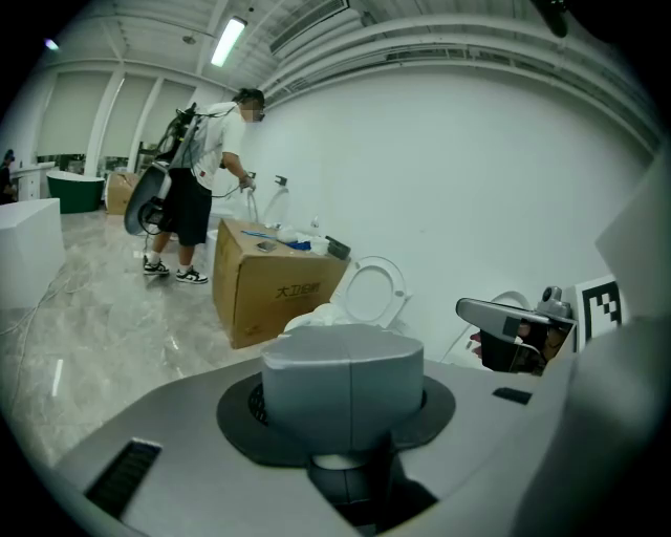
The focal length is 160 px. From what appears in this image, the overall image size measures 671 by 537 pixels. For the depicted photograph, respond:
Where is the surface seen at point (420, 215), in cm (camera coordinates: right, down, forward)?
(55.3, -34.8, 91.5)

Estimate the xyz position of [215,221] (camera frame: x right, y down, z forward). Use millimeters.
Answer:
(-1477, -593, 1646)

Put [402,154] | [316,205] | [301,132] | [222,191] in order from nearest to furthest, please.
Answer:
1. [402,154]
2. [316,205]
3. [301,132]
4. [222,191]

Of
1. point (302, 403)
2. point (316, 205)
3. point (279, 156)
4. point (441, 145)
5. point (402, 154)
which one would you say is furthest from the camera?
point (279, 156)

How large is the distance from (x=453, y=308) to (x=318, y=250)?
36.34 inches

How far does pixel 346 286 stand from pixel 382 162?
991 millimetres

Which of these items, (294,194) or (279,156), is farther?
(279,156)

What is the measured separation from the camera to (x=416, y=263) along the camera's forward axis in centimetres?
93.9

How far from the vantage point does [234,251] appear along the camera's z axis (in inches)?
26.20

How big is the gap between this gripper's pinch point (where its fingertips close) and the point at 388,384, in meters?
0.058

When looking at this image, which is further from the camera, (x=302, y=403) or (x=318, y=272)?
(x=318, y=272)

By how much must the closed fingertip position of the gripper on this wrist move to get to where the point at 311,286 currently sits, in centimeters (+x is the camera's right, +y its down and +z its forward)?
(-16.2, 6.4, 94.5)

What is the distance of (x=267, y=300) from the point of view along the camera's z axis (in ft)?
2.721

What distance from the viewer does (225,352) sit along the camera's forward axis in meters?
0.771

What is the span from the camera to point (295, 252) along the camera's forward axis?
0.893 m

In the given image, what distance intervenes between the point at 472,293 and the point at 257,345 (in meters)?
1.364

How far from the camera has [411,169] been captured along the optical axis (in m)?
0.933

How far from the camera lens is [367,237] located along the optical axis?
1.139 metres

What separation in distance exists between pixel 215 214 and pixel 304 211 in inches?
46.55

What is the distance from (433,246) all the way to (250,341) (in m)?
1.283

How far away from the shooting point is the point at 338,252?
3.785 feet

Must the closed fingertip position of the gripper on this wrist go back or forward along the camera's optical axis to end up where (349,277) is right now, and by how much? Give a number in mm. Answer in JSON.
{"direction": "forward", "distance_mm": 772}

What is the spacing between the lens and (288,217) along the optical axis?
170.4cm

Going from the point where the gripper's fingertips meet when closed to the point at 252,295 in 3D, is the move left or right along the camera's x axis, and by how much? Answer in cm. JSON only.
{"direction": "left", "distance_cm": 42.2}

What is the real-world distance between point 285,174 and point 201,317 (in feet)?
5.996

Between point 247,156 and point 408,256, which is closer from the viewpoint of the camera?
point 408,256

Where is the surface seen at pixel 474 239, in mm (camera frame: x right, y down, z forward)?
(805, -173, 731)
